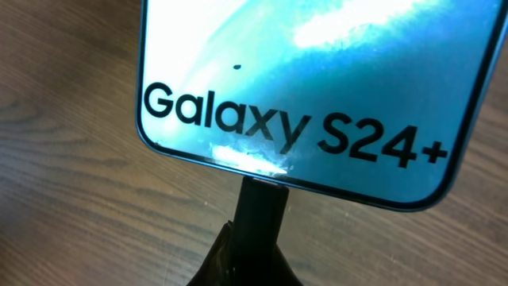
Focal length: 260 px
From the hand's current position, the phone is to the right.
